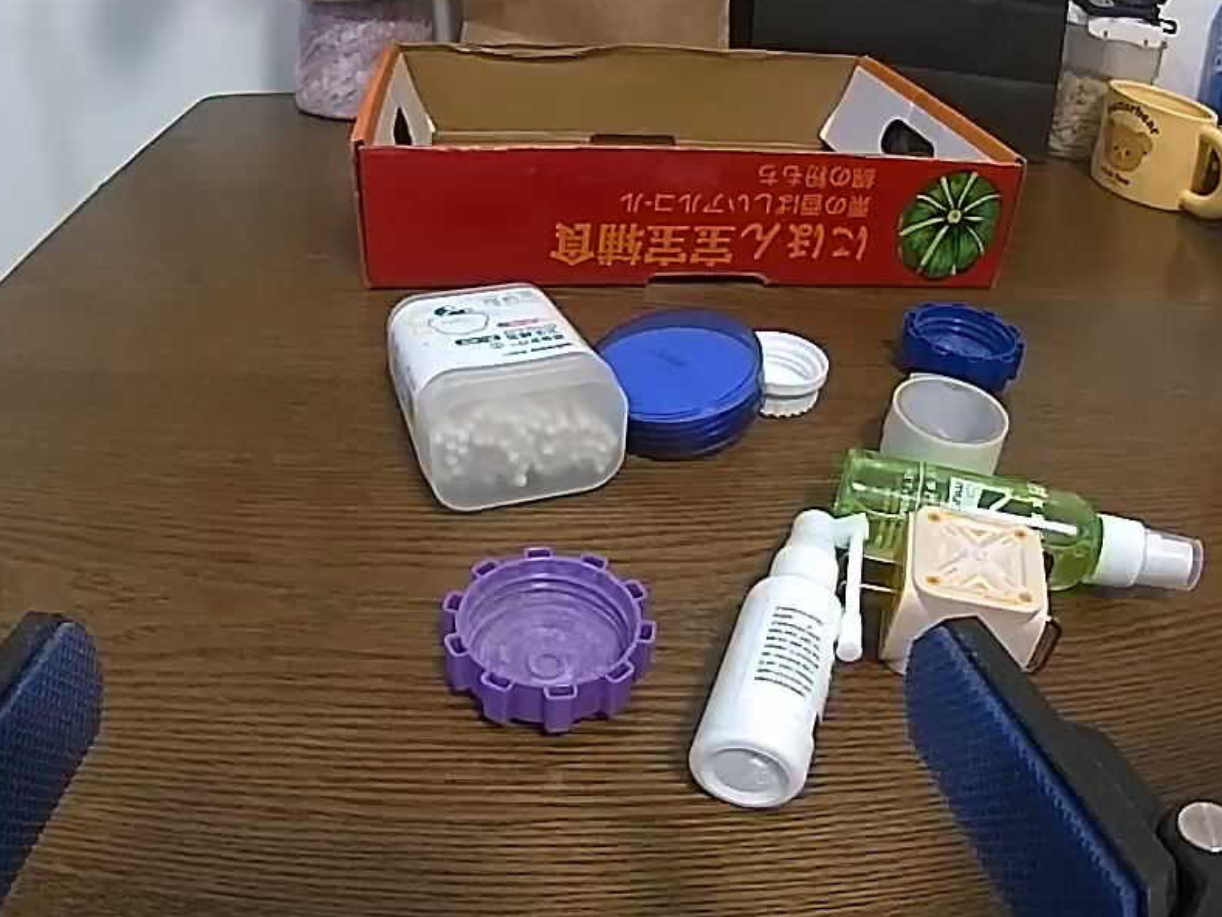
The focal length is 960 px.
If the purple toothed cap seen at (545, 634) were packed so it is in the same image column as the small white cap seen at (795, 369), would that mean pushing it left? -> No
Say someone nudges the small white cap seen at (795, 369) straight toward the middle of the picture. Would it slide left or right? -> Left
